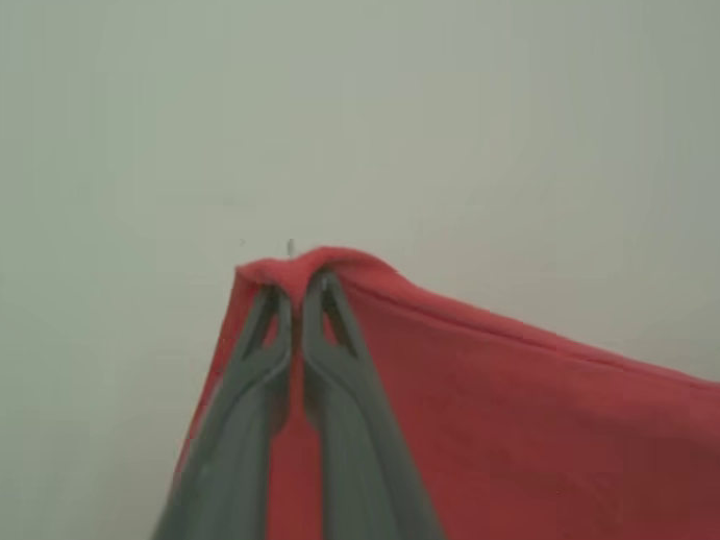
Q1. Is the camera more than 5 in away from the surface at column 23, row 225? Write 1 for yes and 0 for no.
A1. 1

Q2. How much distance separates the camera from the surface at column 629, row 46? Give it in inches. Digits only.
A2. 13.5

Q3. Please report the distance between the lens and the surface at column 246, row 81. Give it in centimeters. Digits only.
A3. 23.1

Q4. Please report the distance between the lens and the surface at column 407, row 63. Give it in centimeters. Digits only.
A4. 26.7

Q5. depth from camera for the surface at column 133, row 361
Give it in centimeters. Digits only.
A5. 22.9

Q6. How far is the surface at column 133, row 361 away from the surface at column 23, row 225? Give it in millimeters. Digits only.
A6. 79

